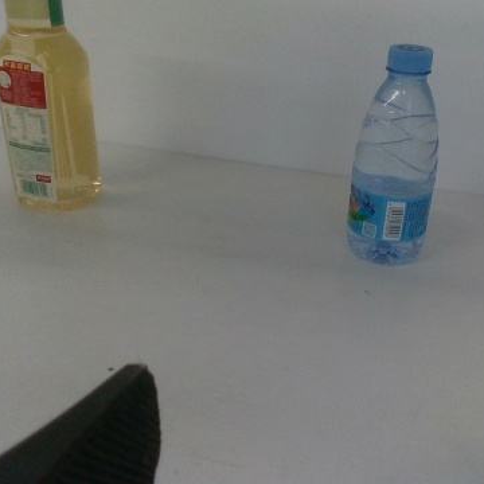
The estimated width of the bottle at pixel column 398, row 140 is 6 centimeters.
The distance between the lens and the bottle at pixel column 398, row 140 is 45 centimeters.
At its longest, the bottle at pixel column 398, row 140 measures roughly 17 centimeters.
